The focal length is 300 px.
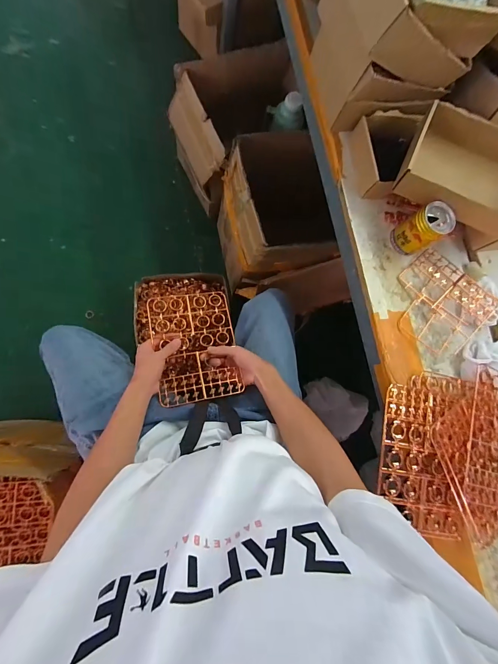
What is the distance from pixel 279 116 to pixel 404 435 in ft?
3.570

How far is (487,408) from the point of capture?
0.516m

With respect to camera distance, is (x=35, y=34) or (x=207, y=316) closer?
(x=207, y=316)

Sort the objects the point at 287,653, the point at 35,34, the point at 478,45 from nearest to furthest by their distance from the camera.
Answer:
the point at 287,653 → the point at 478,45 → the point at 35,34

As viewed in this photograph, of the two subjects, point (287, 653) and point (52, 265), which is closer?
point (287, 653)

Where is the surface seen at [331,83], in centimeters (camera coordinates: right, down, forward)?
(15.0, -45.4, 54.7)

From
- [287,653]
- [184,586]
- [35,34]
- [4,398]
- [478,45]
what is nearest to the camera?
[287,653]

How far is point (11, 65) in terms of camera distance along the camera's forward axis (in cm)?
114.8

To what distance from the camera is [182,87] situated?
91.2 cm

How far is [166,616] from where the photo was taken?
0.193m

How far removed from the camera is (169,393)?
56.8 cm

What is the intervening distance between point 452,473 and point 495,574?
0.699 feet

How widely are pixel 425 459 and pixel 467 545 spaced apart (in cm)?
16.0

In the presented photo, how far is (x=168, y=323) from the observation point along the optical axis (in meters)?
0.613

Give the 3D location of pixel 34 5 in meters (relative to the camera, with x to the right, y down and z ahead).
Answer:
(-0.887, -1.349, 1.239)

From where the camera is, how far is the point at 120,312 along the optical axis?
1102 millimetres

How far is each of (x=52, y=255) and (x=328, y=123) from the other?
3.260 feet

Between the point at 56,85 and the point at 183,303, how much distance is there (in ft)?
4.473

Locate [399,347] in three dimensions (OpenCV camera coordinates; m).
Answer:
(0.276, 0.029, 0.549)

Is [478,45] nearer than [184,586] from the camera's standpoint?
No

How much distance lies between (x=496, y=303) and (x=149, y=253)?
3.410 feet

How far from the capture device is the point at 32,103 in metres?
1.232

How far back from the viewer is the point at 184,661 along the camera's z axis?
0.172 meters
